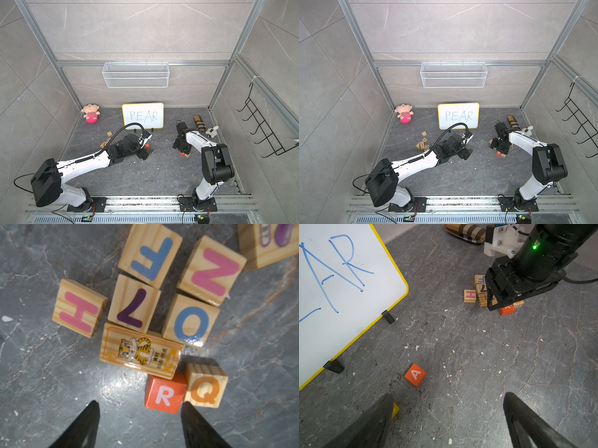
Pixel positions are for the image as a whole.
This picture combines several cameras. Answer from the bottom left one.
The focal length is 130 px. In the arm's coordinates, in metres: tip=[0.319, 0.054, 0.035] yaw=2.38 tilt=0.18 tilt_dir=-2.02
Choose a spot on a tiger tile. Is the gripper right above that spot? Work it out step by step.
Tiger tile: pixel (140, 351)
Spot straight below the gripper: (144, 386)
Offset right in the picture ≈ -0.003 m
Offset up in the picture ≈ 0.036 m
Picture right, in the arm's axes = (cos(yaw), sin(yaw)) = (cos(2.38), sin(2.38)) = (-0.724, 0.690)
Picture up, in the arm's axes = (-sin(yaw), cos(yaw)) = (-0.690, -0.724)
Move = offset right · picture right + offset up · picture up = -0.003 · (-0.724, 0.690) + 0.036 · (-0.690, -0.724) = (-0.023, -0.028) m
New position = tip + move = (0.319, 0.054) + (-0.023, -0.028) = (0.296, 0.026) m
Distance to move = √((-0.023)² + (-0.028)²) = 0.036 m
Lined up (within 0.02 m)? 0.036 ≥ 0.02, so no
